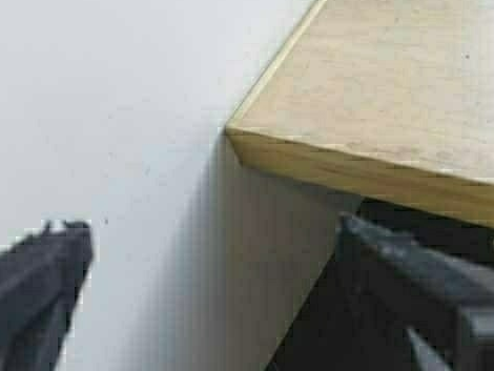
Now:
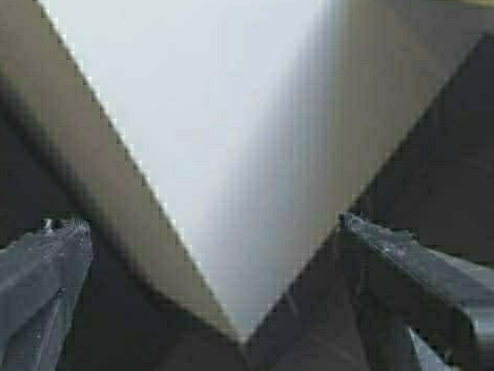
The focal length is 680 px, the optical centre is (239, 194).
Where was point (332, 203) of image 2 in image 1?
out of view
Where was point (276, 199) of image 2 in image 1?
out of view
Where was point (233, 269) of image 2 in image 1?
out of view
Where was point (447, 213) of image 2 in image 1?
[360, 370]
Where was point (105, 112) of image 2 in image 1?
out of view
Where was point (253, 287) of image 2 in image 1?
out of view
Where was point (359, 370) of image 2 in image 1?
out of view
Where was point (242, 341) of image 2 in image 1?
out of view
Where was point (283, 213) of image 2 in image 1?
out of view
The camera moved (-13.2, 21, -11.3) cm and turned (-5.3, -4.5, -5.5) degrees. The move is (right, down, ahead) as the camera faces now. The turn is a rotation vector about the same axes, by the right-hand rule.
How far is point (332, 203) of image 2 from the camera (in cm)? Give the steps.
Same point in image 1: out of view, so can't triangulate
Estimated depth ≈ 125.9 cm
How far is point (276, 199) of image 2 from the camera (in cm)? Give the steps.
Same point in image 1: out of view, so can't triangulate
Estimated depth ≈ 109.8 cm
